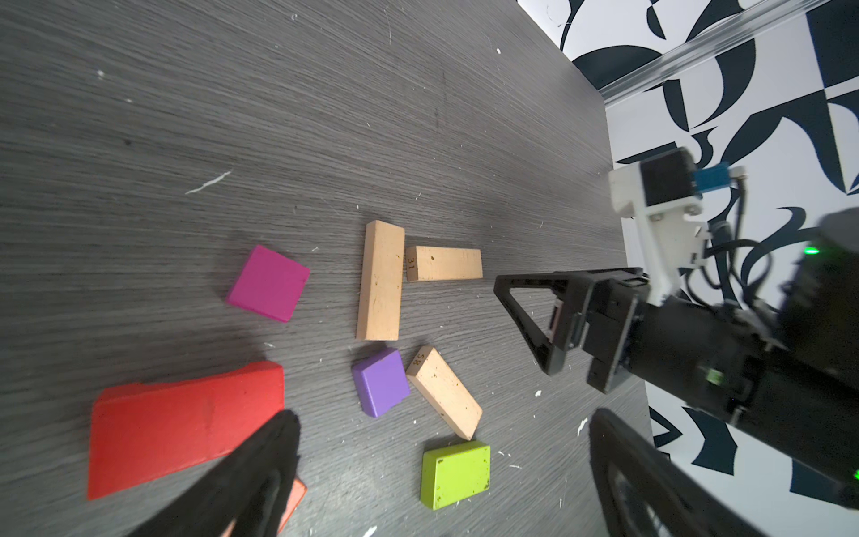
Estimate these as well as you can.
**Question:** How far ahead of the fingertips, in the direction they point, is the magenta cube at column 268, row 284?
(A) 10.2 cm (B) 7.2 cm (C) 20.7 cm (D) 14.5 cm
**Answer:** B

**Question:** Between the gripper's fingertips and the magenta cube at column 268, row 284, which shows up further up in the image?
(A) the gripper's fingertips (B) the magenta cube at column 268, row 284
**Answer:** B

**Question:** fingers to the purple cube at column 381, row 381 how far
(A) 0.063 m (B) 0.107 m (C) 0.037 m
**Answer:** B

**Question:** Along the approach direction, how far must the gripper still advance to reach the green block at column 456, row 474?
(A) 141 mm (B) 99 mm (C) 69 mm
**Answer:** C

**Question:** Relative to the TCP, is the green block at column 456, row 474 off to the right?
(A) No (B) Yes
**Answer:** B

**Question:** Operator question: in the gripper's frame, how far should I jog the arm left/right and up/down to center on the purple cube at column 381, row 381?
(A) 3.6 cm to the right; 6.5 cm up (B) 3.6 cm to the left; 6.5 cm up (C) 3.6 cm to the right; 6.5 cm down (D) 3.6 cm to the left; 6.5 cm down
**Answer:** D

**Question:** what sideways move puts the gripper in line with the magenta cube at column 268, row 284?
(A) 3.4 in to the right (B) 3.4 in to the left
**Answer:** B

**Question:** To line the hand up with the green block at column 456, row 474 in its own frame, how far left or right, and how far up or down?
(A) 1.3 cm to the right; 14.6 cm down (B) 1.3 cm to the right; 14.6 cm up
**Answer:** A

